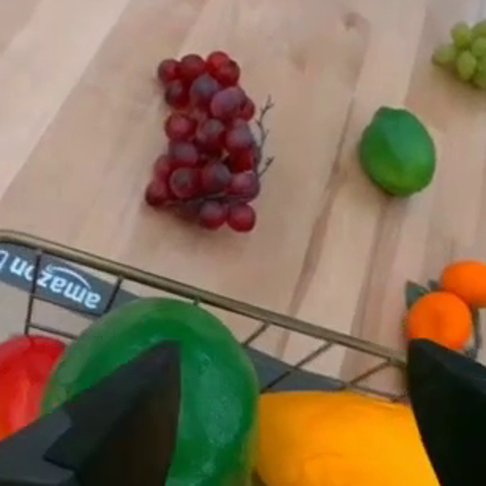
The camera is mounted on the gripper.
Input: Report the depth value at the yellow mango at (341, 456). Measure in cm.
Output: 19.9 centimeters
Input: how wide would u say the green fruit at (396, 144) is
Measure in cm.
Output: 6.2 centimeters
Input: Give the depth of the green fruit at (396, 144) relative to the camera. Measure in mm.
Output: 372 millimeters
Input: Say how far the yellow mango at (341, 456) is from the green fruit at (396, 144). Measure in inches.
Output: 9.9 inches
